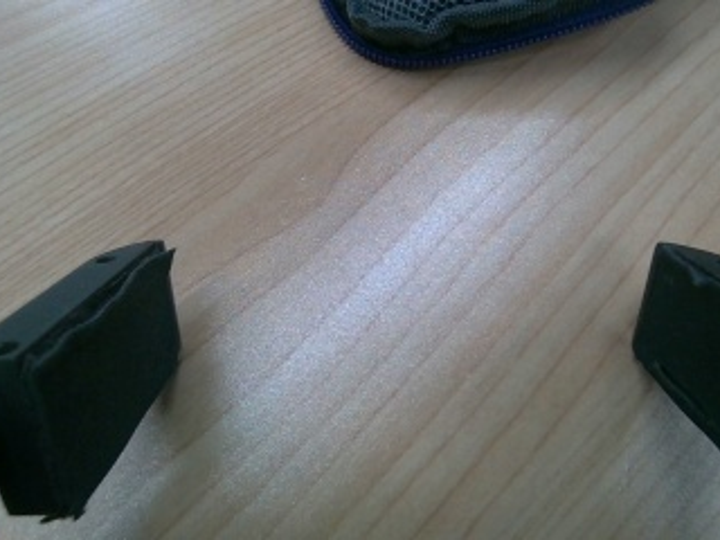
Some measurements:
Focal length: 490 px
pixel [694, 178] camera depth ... 11.2 centimeters
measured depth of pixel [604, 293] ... 10.1 centimeters
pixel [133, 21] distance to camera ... 13.4 centimeters
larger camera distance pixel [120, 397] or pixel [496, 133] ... pixel [496, 133]
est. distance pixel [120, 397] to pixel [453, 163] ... 8.4 centimeters
